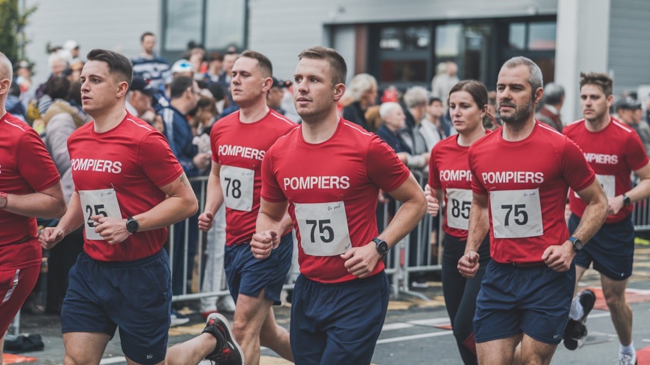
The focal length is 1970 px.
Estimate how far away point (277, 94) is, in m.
19.046
